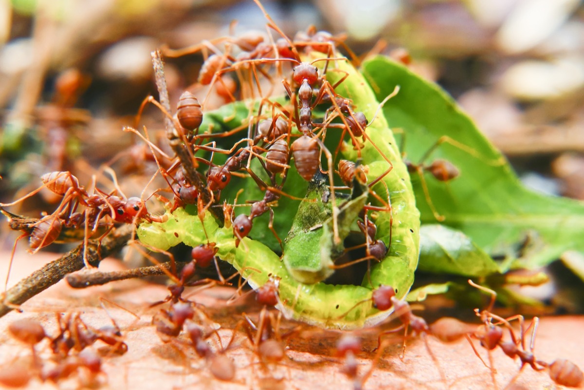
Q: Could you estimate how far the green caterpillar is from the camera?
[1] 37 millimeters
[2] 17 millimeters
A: 1
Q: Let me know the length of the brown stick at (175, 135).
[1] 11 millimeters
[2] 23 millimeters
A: 1
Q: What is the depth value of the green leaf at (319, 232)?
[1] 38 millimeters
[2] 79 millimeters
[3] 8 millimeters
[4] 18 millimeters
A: 1
